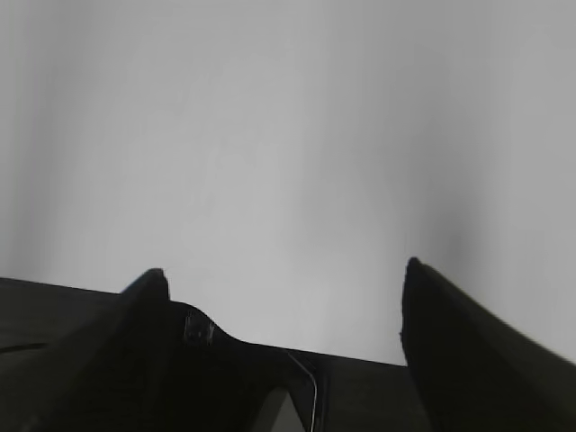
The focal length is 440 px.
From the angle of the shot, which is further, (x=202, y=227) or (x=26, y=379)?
(x=202, y=227)

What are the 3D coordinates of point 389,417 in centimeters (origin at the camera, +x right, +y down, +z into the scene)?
(23.1, 50.8, 103.9)

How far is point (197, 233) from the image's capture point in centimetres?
39.4

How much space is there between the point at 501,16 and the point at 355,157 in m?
0.173

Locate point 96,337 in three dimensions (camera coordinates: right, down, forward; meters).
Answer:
(-0.037, 0.026, 0.084)

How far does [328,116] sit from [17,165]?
0.972 feet

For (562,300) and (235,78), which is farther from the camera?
(235,78)

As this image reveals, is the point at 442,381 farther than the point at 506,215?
No

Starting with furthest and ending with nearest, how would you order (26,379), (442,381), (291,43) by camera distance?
1. (291,43)
2. (442,381)
3. (26,379)

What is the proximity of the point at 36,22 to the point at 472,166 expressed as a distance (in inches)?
16.90

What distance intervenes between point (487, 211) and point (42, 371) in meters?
0.359

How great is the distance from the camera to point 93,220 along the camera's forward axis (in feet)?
1.334

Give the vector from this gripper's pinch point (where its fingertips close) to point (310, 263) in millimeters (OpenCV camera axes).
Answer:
(18, 30, 259)

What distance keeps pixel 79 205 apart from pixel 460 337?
396 mm

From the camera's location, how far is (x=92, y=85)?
420 mm

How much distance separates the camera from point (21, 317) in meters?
1.132

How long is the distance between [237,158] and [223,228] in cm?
6.3

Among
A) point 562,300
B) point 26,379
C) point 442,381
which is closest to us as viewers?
point 26,379

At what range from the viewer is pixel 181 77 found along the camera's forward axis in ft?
1.348

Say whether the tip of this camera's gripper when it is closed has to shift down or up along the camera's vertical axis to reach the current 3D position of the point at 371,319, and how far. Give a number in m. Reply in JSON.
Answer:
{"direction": "down", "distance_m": 0.074}

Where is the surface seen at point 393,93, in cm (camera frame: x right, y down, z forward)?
(9.0, -9.3, 38.7)

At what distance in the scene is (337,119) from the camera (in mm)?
390

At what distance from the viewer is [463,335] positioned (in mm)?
85

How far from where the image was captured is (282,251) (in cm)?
38.4

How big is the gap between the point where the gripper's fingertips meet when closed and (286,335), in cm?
27.0

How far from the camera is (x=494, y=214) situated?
367mm

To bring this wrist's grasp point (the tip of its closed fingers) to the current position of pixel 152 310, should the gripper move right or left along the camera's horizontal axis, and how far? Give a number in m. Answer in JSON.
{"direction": "left", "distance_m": 0.031}
